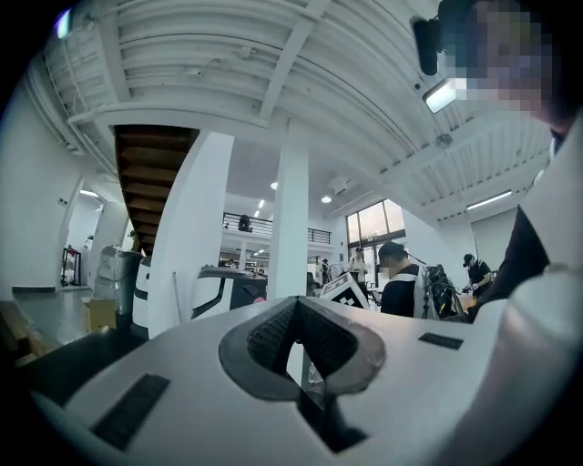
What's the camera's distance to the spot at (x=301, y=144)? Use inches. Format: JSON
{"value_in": 49.6}
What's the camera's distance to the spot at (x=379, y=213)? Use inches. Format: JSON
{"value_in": 231.4}
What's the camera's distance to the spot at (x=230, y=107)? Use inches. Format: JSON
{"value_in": 39.3}
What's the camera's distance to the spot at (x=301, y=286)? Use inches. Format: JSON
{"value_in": 35.4}
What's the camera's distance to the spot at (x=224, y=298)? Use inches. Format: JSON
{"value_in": 42.1}
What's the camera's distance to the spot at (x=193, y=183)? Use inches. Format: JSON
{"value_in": 44.1}
